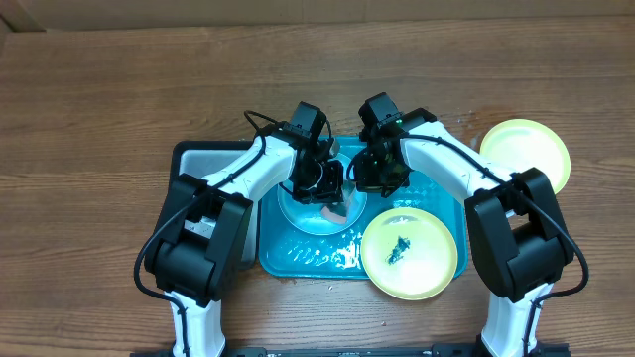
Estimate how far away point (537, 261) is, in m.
0.49
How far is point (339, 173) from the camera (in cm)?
81.8
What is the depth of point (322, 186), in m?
0.82
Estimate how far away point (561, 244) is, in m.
0.50
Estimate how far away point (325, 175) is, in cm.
82.0
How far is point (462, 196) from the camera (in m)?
0.55
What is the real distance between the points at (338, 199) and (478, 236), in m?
0.41
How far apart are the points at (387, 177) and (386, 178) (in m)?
0.004
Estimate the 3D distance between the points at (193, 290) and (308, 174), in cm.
33.2
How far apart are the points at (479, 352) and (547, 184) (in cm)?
35.6
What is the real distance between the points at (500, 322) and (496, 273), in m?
0.15
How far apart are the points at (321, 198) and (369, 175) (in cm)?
9.8
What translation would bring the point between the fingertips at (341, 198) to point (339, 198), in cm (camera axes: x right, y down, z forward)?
-0.5, -0.1, -2.4
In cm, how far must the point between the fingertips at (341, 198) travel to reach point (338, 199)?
3.2
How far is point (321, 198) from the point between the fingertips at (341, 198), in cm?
8.4
